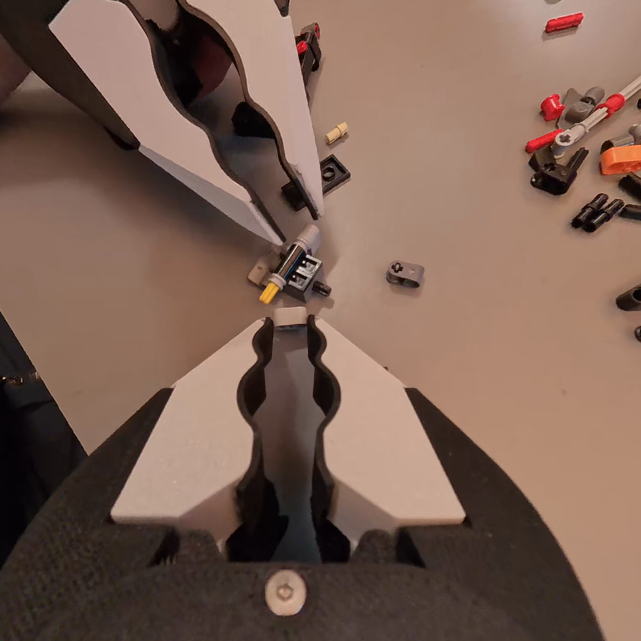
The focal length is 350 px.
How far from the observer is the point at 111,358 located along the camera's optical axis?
6.45 inches

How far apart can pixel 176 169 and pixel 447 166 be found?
12.7 cm

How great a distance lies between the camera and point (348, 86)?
0.209 metres

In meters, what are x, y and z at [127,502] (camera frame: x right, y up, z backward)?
(-0.037, -0.034, -0.059)

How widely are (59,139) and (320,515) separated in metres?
0.273

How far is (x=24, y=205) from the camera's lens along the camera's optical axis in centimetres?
20.5

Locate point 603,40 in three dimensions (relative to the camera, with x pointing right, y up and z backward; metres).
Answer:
(0.137, 0.135, -0.199)

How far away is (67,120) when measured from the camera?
227 millimetres

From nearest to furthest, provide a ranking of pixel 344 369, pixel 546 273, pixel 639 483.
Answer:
pixel 344 369
pixel 639 483
pixel 546 273

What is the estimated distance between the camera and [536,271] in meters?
0.160

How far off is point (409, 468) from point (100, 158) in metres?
0.245

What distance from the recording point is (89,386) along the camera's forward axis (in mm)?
160

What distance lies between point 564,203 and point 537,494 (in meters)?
0.125

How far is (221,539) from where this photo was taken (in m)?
0.067

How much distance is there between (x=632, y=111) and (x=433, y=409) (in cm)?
18.7

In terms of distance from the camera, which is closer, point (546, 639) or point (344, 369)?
point (546, 639)

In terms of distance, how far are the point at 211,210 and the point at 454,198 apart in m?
0.123

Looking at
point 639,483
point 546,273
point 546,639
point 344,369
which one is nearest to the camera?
point 546,639

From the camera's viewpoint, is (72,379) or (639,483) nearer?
(639,483)

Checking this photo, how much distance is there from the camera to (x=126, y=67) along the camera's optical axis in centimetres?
12.2

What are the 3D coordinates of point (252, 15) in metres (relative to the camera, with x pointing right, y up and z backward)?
(-0.023, 0.099, -0.123)

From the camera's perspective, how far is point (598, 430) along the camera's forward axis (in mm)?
135
